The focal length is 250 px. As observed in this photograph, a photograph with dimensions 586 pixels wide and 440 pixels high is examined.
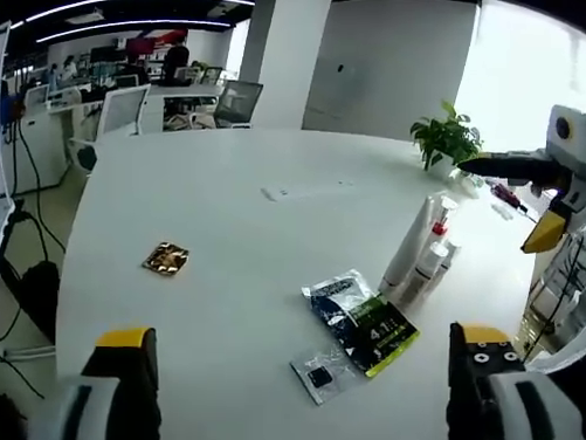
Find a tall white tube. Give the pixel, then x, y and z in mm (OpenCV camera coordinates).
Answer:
[404, 246], at (152, 37, 313)

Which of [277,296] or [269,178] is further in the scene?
[269,178]

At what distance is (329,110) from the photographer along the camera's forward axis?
3316mm

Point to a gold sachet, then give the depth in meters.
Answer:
(166, 258), 0.344 meters

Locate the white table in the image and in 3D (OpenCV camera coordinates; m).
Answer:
[219, 192], at (-0.166, -0.061, 0.537)

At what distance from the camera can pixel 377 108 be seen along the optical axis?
2.70m

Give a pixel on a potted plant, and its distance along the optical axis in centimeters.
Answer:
(445, 136), 89.9 centimeters

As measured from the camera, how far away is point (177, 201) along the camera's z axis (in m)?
0.48

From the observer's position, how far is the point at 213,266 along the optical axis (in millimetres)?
357

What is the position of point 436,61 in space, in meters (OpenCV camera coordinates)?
(1.550, -1.734, 1.939)

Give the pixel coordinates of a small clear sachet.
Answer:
(322,377)

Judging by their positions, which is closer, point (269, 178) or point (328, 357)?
point (328, 357)

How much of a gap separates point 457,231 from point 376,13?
332.6cm

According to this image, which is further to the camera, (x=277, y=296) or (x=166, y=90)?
(x=166, y=90)

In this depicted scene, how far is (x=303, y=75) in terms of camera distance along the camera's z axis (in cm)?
260.7

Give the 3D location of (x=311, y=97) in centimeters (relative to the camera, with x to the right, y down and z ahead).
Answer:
(27.6, -190.9, 352.1)

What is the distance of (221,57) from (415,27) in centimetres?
466.8

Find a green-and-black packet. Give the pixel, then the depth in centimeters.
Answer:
(362, 318), 31.6 centimeters

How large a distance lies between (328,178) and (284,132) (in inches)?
18.61

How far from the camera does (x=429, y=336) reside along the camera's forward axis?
0.30 meters

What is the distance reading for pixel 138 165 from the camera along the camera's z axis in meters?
0.58

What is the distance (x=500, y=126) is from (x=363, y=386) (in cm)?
264.0

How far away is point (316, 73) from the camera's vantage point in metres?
3.34
